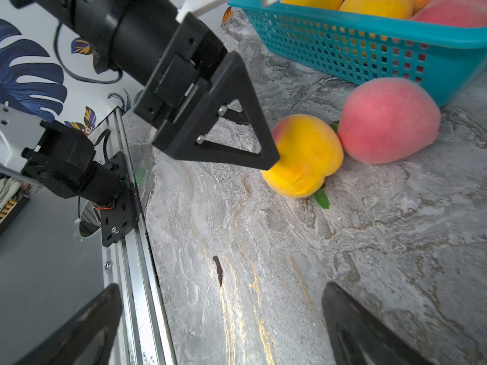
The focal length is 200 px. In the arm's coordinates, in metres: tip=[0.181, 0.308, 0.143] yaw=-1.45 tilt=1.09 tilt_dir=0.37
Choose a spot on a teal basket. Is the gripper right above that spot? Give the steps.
Teal basket: at (358, 47)
Going straight down, the gripper lands at: (283, 307)
Gap right in the picture ~ 0.123 m
Gap up in the picture ~ 0.216 m
Picture right, in the arm's axes = (cos(yaw), sin(yaw)) = (cos(-1.45), sin(-1.45)) = (0.121, -0.993)
Picture up, in the arm's axes = (-sin(yaw), cos(yaw)) = (0.993, 0.121)
Move = gap right * picture right + gap up * picture up = 0.123 * (0.121, -0.993) + 0.216 * (0.993, 0.121) = (0.229, -0.096) m
Target = tip + move = (0.181, 0.308) + (0.229, -0.096) = (0.410, 0.212) m
Distance to move = sqrt(0.229**2 + (-0.096)**2) = 0.248 m
Lined up (within 0.02 m)? 0.248 >= 0.02, so no
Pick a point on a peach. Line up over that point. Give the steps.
Peach: at (390, 118)
Going straight down, the gripper lands at: (283, 307)
Gap right in the picture ~ 0.119 m
Gap up in the picture ~ 0.123 m
Picture right, in the arm's axes = (cos(yaw), sin(yaw)) = (cos(-1.45), sin(-1.45)) = (0.121, -0.993)
Picture up, in the arm's axes = (-sin(yaw), cos(yaw)) = (0.993, 0.121)
Move = gap right * picture right + gap up * picture up = 0.119 * (0.121, -0.993) + 0.123 * (0.993, 0.121) = (0.137, -0.103) m
Target = tip + move = (0.181, 0.308) + (0.137, -0.103) = (0.318, 0.205) m
Distance to move = sqrt(0.137**2 + (-0.103)**2) = 0.171 m
Lined up before moving (within 0.02 m)? 0.171 >= 0.02, so no
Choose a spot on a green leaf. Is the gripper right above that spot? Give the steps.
Green leaf: at (321, 198)
Going straight down, the gripper lands at: (283, 307)
Gap right in the picture ~ 0.057 m
Gap up in the picture ~ 0.098 m
Picture right, in the arm's axes = (cos(yaw), sin(yaw)) = (cos(-1.45), sin(-1.45)) = (0.121, -0.993)
Picture up, in the arm's axes = (-sin(yaw), cos(yaw)) = (0.993, 0.121)
Move = gap right * picture right + gap up * picture up = 0.057 * (0.121, -0.993) + 0.098 * (0.993, 0.121) = (0.104, -0.045) m
Target = tip + move = (0.181, 0.308) + (0.104, -0.045) = (0.285, 0.263) m
Distance to move = sqrt(0.104**2 + (-0.045)**2) = 0.113 m
Lined up (within 0.02 m)? 0.113 >= 0.02, so no
